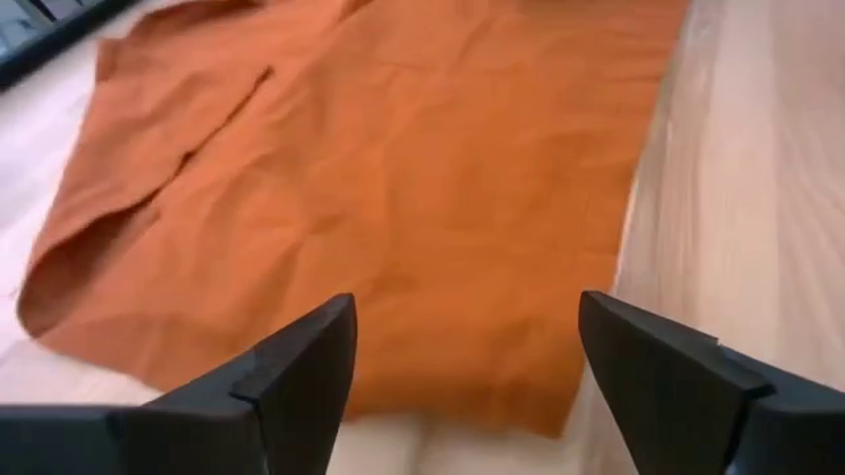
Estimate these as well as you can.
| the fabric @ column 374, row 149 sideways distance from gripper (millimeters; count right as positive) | -37 |
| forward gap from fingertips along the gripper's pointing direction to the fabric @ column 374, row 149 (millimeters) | 122 |
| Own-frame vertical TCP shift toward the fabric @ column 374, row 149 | up |
